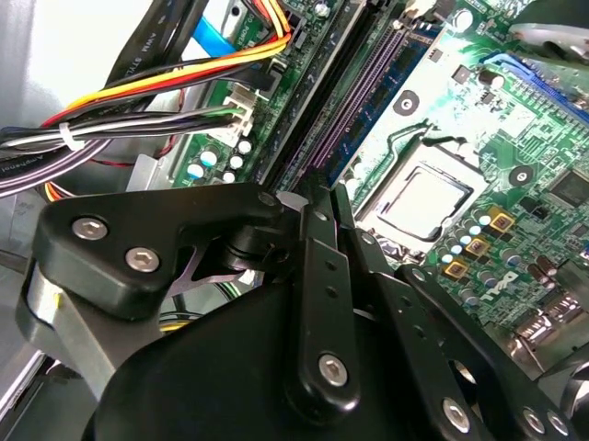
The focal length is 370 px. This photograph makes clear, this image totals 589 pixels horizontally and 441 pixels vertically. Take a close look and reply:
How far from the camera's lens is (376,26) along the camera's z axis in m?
0.15

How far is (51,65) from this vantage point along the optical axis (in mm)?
174

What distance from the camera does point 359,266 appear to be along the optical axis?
0.385 feet

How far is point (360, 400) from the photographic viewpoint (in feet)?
0.23

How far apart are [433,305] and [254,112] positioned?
108mm

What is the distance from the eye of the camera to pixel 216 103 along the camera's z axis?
165 millimetres

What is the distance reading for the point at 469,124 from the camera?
0.562 ft

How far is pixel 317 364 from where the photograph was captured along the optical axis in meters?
0.07

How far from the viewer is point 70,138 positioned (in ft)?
0.38

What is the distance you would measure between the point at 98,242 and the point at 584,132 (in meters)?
0.21

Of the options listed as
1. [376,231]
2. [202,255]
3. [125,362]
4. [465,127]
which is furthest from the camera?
[376,231]

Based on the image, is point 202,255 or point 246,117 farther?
point 246,117

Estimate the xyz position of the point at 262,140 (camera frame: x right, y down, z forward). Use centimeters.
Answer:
(-1.4, -3.6, 16.9)

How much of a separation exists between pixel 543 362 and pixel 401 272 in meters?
0.17

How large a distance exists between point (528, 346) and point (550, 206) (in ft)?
0.34

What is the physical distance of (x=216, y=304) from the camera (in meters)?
0.24

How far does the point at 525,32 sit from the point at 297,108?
0.277ft

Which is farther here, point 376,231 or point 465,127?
point 376,231

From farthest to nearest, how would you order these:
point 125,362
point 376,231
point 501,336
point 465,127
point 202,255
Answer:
point 501,336 > point 376,231 > point 465,127 > point 202,255 > point 125,362

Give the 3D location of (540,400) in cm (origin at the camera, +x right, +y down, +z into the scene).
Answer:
(6.1, 4.5, 8.9)

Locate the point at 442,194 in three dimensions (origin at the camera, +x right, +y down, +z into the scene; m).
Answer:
(0.076, -0.012, 0.186)

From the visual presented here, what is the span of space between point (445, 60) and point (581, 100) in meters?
0.05

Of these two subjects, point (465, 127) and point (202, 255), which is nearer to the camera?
point (202, 255)
